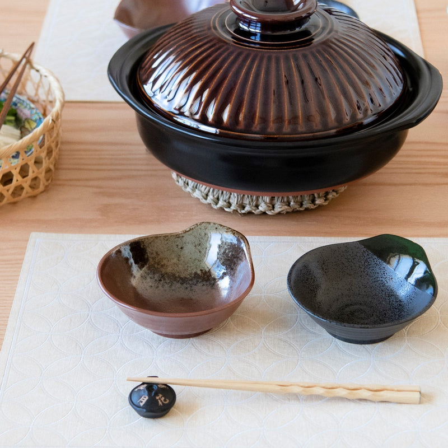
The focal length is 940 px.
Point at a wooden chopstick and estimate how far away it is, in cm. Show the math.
Position in the image: (302, 390)
Endpoints: (127, 378), (418, 394)
Apparent size = √((418 − 127)² + (394 − 378)²) = 291 px
Actual size ≈ 23.1 cm
Depth = focal length × actual size ÷ apparent size = 940 × 23.1 ÷ 291 = 74.6 cm
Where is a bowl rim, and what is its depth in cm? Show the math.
Position in the image: (187, 313)
Endpoints: (98, 283), (253, 267)
Apparent size = √((253 − 98)² + (283 − 267)²) = 156 px
Actual size ≈ 12.5 cm
Depth = focal length × actual size ÷ apparent size = 940 × 12.5 ÷ 156 = 75.3 cm
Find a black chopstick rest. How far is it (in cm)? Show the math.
Position in the image: (152, 399)
Endpoints: (129, 400), (175, 399)
Apparent size = √((175 − 129)² + (400 − 399)²) = 46 px
Actual size ≈ 3.6 cm
Depth = focal length × actual size ÷ apparent size = 940 × 3.6 ÷ 46 = 73.6 cm
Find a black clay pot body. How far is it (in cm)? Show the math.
Position in the image: (276, 153)
Endpoints: (139, 133), (406, 135)
Apparent size = √((406 − 139)² + (135 − 133)²) = 267 px
Actual size ≈ 24.4 cm
Depth = focal length × actual size ÷ apparent size = 940 × 24.4 ÷ 267 = 85.9 cm
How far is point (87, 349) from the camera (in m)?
0.79
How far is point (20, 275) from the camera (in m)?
0.86
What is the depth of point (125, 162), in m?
1.03
